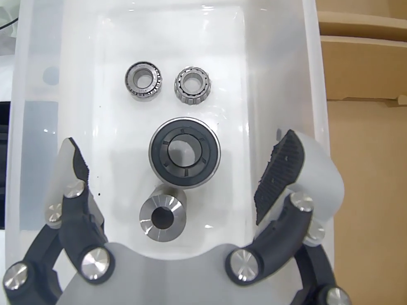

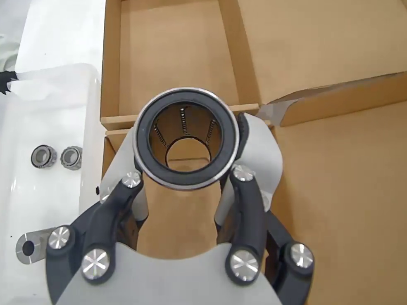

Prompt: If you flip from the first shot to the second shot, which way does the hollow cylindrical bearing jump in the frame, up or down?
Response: Down.

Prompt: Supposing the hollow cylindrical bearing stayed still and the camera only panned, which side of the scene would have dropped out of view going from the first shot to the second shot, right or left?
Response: Left.

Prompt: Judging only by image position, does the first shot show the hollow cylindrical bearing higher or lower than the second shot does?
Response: Higher.

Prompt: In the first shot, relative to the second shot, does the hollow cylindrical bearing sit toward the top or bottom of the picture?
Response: Top.

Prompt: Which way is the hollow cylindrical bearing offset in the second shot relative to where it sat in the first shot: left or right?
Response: Left.

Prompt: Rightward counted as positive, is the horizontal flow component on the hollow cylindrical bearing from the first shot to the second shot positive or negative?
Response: Negative.

